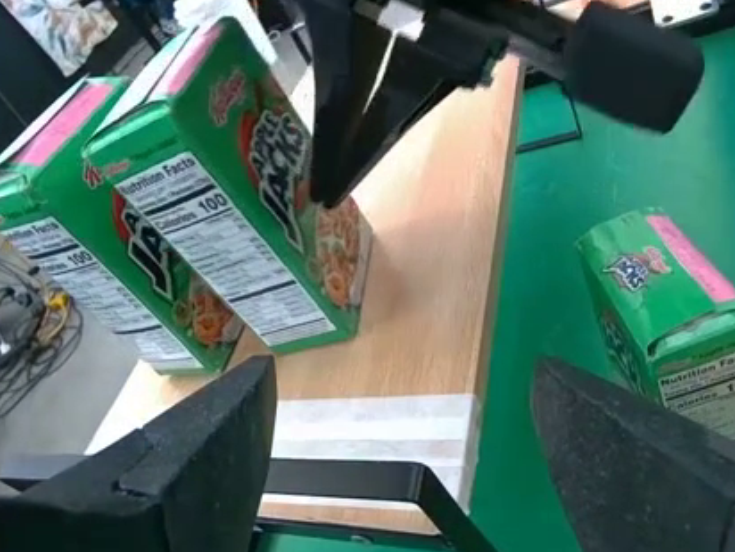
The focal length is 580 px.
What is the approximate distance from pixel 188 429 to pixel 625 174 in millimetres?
455

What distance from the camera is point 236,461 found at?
0.080 metres

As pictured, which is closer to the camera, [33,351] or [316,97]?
[316,97]

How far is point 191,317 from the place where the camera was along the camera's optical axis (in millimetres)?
258

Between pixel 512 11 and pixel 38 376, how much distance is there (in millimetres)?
2727

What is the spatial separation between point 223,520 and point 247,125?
0.152m

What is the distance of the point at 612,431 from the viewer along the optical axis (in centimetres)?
7.9

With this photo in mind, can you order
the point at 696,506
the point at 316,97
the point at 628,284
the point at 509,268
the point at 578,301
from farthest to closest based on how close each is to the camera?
the point at 509,268, the point at 578,301, the point at 628,284, the point at 316,97, the point at 696,506

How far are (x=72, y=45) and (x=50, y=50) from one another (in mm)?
180

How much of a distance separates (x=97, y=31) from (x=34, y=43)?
1.732ft

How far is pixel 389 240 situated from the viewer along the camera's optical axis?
0.284 metres

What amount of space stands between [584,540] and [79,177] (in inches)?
8.08

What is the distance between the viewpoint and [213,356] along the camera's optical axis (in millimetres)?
267

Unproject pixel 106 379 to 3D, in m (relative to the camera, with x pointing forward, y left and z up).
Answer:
(2.172, 0.998, -0.396)

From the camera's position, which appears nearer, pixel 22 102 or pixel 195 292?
pixel 195 292

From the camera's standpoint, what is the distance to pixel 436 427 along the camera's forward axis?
199 mm

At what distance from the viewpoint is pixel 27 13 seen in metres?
4.658

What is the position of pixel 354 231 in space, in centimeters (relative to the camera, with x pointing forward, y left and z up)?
(25.8, 0.6, 2.0)

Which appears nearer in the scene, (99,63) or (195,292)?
(195,292)

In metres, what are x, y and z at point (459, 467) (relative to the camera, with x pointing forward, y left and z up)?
(0.185, -0.029, -0.061)

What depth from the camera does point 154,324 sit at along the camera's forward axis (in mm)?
246

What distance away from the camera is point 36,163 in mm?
203

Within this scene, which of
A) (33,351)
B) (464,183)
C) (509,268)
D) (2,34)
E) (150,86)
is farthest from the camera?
(2,34)
